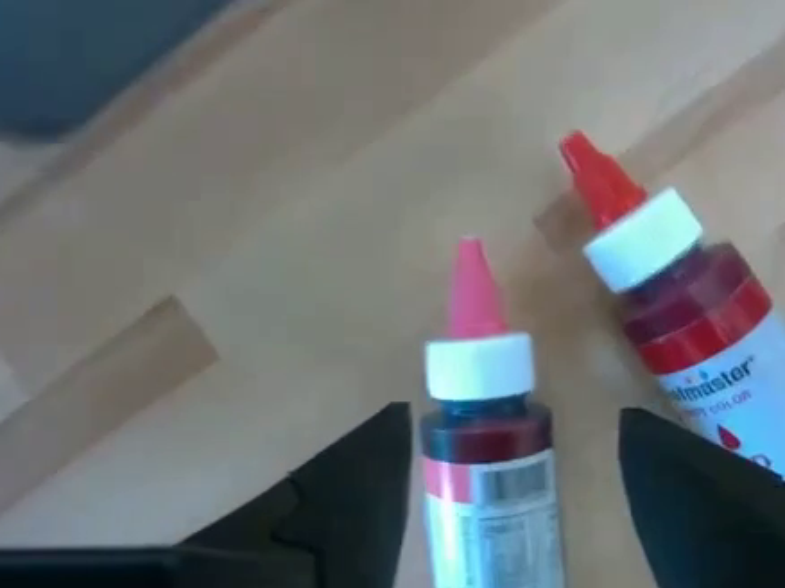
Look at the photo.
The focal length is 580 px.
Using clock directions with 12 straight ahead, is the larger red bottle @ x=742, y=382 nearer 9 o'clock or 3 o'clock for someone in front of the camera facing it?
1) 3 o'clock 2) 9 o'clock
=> 2
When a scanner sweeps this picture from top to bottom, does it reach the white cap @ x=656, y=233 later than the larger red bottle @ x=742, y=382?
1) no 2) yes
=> 1
